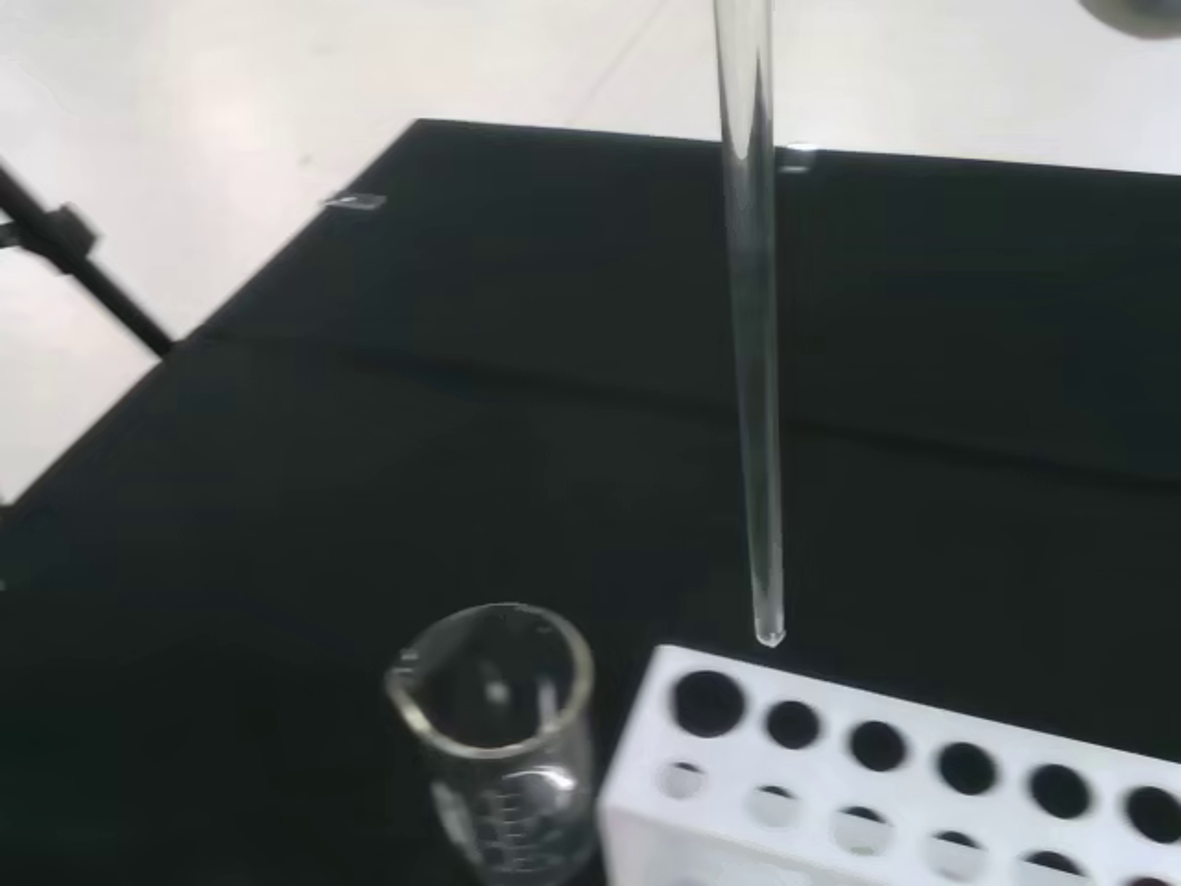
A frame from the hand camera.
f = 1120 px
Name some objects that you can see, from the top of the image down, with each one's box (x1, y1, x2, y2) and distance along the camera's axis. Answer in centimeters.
1. black tripod: [0, 166, 173, 356]; 71.5 cm
2. clear glass beaker: [386, 604, 596, 886]; 44.4 cm

